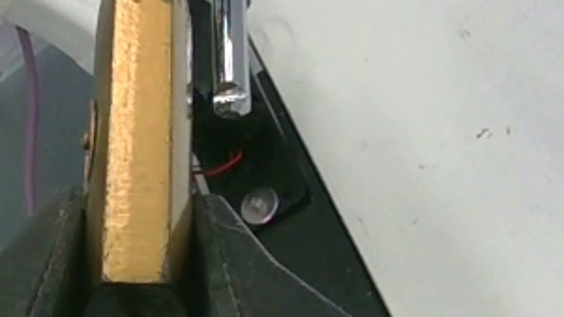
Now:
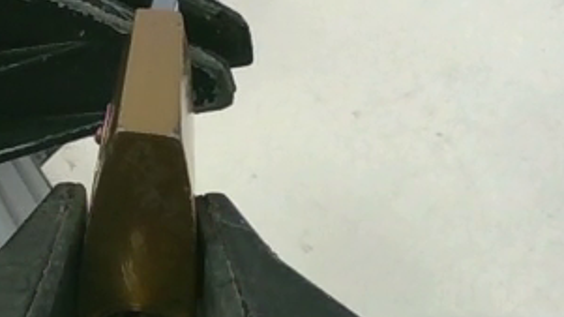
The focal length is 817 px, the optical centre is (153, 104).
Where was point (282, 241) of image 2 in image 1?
[436, 28]
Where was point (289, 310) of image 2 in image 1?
on the gripper
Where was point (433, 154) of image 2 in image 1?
out of view
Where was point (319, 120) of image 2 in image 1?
out of view
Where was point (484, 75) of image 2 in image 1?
out of view
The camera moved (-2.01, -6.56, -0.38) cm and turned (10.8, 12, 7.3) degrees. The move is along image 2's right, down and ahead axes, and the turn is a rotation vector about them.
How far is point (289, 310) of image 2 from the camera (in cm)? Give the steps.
In image 1: it moves with the camera, so can't triangulate
Depth: about 8.8 cm
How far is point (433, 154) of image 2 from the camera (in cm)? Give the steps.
In image 1: out of view, so can't triangulate
Depth: about 60.4 cm
